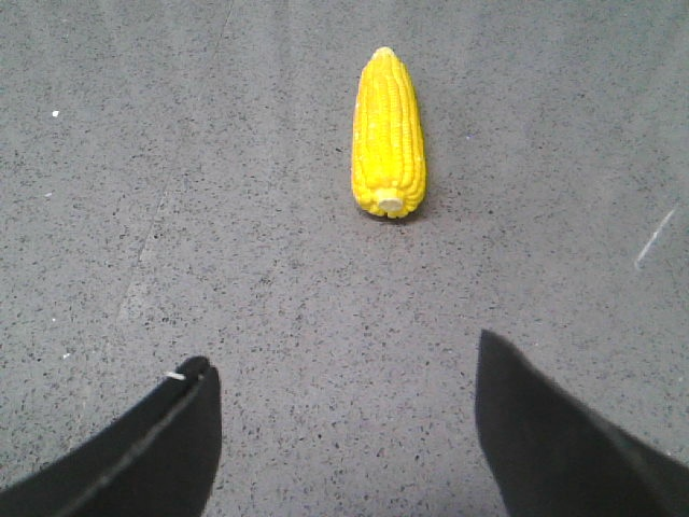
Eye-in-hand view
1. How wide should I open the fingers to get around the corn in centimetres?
4.8
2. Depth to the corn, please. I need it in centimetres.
35.0
